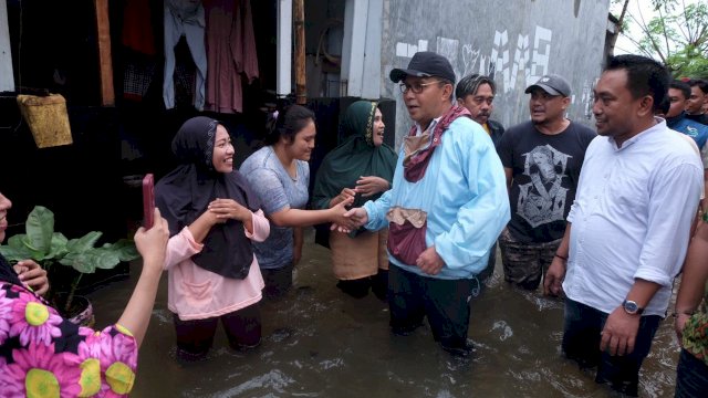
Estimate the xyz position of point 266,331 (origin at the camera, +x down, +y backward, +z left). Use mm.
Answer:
(1020, -3637, 678)

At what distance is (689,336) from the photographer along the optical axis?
173 cm

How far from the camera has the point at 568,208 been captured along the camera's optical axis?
363 cm

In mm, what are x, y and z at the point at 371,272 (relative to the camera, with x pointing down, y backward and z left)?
(591, -3785, -138)

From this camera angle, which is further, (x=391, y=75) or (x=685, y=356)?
(x=391, y=75)

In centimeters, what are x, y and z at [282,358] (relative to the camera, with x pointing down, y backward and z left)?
(111, -328, 50)

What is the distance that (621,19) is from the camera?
14391 mm

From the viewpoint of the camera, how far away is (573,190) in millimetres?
3566

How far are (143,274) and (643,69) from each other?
2325 mm

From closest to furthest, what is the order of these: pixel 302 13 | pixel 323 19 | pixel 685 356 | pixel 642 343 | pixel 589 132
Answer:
pixel 685 356 < pixel 642 343 < pixel 589 132 < pixel 302 13 < pixel 323 19

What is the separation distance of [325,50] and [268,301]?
430 centimetres

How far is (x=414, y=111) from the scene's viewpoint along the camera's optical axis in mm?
2787

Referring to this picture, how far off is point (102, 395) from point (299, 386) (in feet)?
6.00

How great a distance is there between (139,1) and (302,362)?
4019 mm

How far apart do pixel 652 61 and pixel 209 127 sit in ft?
7.63

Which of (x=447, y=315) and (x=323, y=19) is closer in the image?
(x=447, y=315)

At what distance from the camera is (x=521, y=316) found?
406cm

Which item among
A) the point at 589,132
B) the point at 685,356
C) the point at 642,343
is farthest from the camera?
the point at 589,132

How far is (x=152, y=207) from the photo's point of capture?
170 centimetres

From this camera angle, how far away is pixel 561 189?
3.58 m

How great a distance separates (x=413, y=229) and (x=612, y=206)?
1057 mm

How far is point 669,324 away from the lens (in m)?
4.13

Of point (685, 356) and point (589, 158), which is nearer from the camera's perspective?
point (685, 356)
